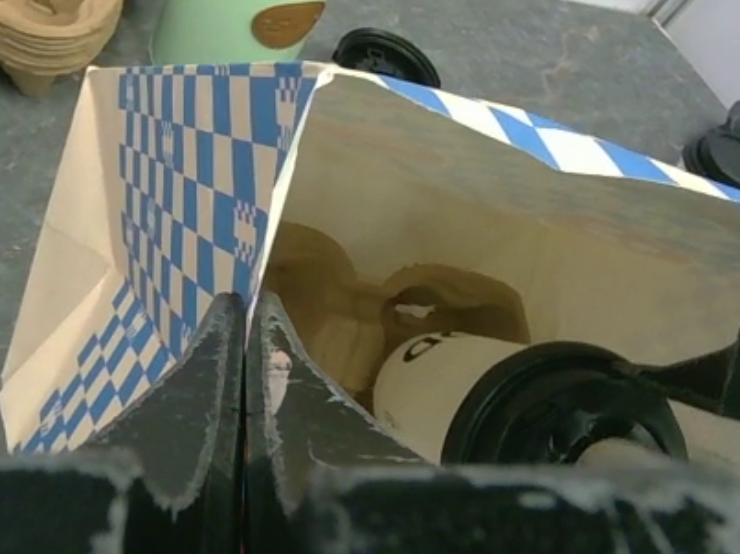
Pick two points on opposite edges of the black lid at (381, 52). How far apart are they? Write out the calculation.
Actual size: about 8.0 cm
Edges: (339, 43), (432, 64)
Size in the image = sqrt((432 - 339)^2 + (64 - 43)^2) = 95 px
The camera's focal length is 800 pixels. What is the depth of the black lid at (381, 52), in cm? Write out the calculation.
Distance from the camera = focal length * actual size / size in the image = 800 * 8.0 / 95 = 67.4 cm
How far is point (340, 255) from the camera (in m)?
0.380
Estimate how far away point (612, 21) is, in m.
0.927
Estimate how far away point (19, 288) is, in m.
0.433
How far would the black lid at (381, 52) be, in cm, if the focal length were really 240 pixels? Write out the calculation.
Distance from the camera = focal length * actual size / size in the image = 240 * 8.0 / 95 = 20.2 cm
